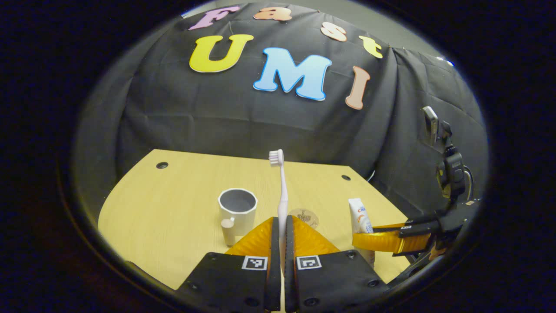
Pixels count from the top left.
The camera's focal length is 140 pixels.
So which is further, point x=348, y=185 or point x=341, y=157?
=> Point x=341, y=157, it's more distant.
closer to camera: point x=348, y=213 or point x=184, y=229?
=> Closer: point x=184, y=229
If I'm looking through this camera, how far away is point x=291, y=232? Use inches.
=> Roughly 4.1 inches.
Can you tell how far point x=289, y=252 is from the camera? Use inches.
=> It's 3.0 inches away.
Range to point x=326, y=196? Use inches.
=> That's 21.9 inches.
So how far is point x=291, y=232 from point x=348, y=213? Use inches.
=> Best guess: 19.7 inches.
